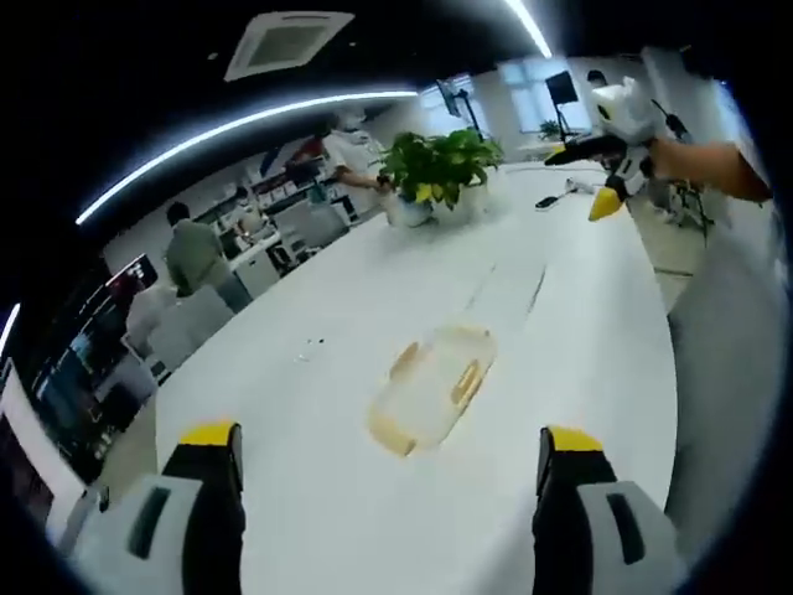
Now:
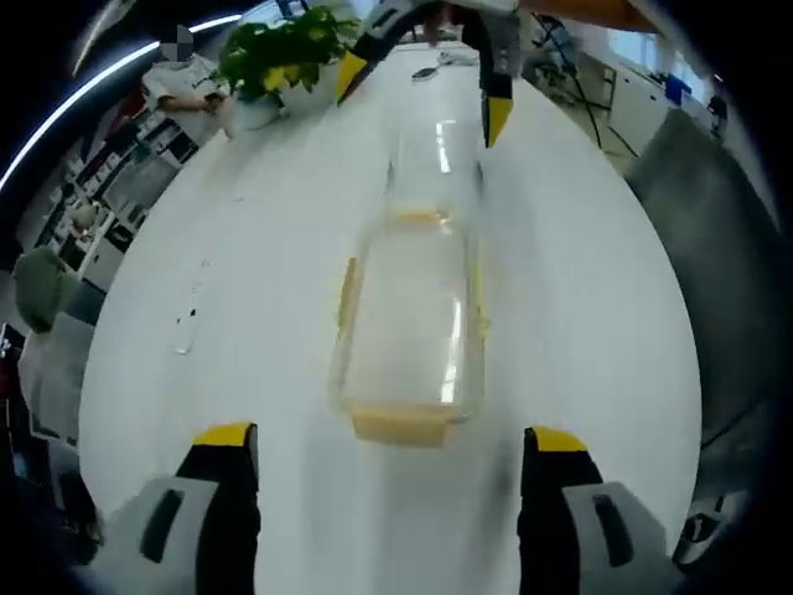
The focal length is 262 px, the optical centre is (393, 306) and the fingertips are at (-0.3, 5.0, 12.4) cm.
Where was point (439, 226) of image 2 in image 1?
[482, 339]
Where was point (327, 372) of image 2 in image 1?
[369, 403]
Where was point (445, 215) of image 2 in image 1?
[488, 334]
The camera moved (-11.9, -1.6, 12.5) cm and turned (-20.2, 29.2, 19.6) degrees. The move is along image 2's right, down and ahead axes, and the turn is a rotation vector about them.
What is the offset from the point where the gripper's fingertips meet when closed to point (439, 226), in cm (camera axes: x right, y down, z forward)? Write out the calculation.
Match in image 1: (482, 339)
Lens distortion: small
Corrected for the turn = (482, 339) rotated by (20.2, -29.2, -19.6) degrees = (336, 237)
Parallax in x = 336 − 439 = -103 px
Pixels from centre = 336 − 393 = -57 px
Depth = (focal length × move right − pixels from centre × move ahead) ÷ parallax = (262 × (-11.9) − (-57) × 12.5) ÷ (-103) = (-3117.8 − (-712.5)) ÷ (-103) = -2405.3 ÷ (-103) = 23.4 cm
Right of the camera ≈ 4.3 cm
Down from the camera ≈ -7.5 cm
Offset = (right, down, depth) − fingertips = (4.3, -7.5, 23.4) − (-0.3, 5.0, 12.4) = (4.6, -12.5, 11.0) cm
If I closed now, would that point be between the fingertips? no
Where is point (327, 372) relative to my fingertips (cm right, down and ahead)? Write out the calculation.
Match in image 1: (369, 403)
Lens distortion: too large to triangulate
Estimated depth ≈ 19.7 cm
Right of the camera ≈ -5.1 cm
Down from the camera ≈ 5.2 cm
Offset = (right, down, depth) − fingertips = (-5.1, 5.2, 19.7) − (-0.3, 5.0, 12.4) = (-4.8, 0.2, 7.3) cm
If I closed now, would that point be between the fingertips? no
